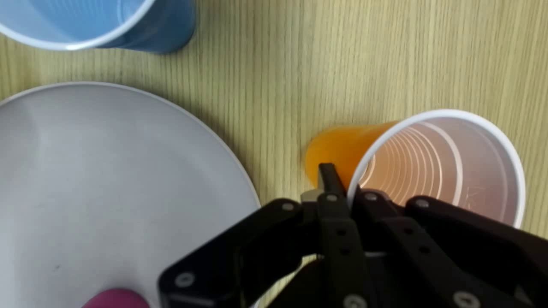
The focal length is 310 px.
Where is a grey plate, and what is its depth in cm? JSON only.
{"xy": [129, 170], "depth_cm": 25.1}
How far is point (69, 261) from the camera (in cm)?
25.8
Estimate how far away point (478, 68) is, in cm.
25.3
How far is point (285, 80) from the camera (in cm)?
24.8
